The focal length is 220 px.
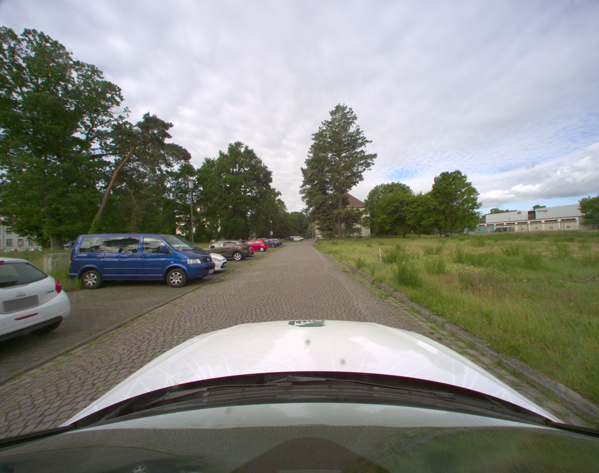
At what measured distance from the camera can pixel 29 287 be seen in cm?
360

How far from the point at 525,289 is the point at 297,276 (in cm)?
638

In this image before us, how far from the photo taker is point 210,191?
45.2 m

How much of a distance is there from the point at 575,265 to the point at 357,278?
7.09 meters

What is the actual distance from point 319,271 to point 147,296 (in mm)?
6307

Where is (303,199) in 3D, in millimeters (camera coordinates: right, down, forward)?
(-131, -8650, 54496)

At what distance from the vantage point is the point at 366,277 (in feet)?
27.0

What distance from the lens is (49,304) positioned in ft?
12.5

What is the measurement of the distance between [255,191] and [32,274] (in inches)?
2115

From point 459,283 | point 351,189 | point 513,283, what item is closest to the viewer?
point 459,283

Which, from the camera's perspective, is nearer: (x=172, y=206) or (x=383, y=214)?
(x=172, y=206)

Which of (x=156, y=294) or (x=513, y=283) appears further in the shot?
(x=156, y=294)

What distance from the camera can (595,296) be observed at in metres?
4.20

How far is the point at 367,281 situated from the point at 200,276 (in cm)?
605

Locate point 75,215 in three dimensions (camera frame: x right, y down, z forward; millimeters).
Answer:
(-29384, -2519, 28832)

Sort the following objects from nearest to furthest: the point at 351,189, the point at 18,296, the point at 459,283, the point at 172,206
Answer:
1. the point at 18,296
2. the point at 459,283
3. the point at 172,206
4. the point at 351,189

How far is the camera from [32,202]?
27.5 metres

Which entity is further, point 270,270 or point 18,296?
point 270,270

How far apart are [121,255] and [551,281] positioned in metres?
13.4

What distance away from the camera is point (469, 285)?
17.5 feet

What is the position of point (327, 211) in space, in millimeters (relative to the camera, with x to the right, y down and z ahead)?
(5190, -5049, 48686)

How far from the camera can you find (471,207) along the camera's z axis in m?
33.5

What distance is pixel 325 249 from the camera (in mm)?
24749
